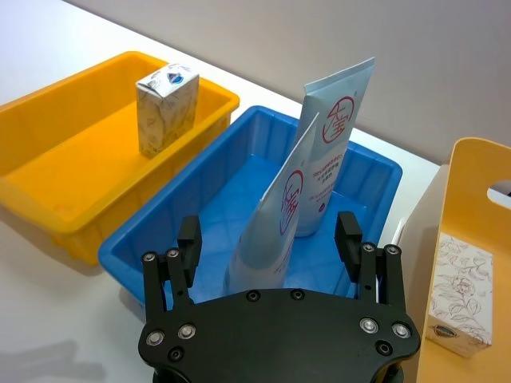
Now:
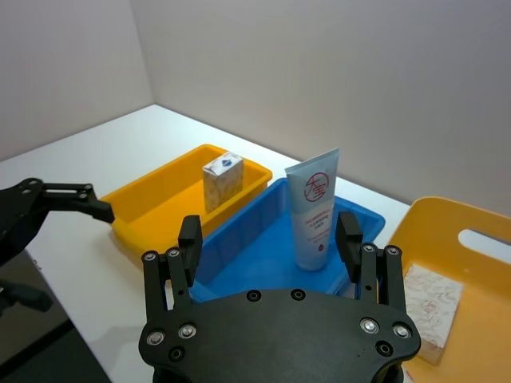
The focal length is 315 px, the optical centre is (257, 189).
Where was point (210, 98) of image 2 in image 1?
out of view
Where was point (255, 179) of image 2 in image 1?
[214, 108]
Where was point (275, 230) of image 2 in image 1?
[243, 182]
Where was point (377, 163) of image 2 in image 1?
[370, 95]
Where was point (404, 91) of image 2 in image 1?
out of view
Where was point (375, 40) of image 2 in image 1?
out of view
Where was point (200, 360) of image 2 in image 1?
on the gripper
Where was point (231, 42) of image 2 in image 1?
out of view
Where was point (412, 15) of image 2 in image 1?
out of view
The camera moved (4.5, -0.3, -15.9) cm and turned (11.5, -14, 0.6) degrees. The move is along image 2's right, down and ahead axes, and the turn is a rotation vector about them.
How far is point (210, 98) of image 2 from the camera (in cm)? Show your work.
Same point in image 1: out of view, so can't triangulate
Depth ≈ 78.2 cm
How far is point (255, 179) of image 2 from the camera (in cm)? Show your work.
Same point in image 1: (214, 108)
Lens distortion: small
With the camera's turn undone = (214, 108) rotated by (-11.5, 14, -0.6) degrees = (291, 173)
Disparity in x = 291 - 255 = 36 px
Pixels from centre = 291 - 257 = 34 px
Depth = (focal length · move right - pixels from centre · move ahead) / disparity = (315 · 4.5 - 34 · (-15.9)) / 36 = (1417.5 - (-540.6)) / 36 = 1958.1 / 36 = 54.4 cm
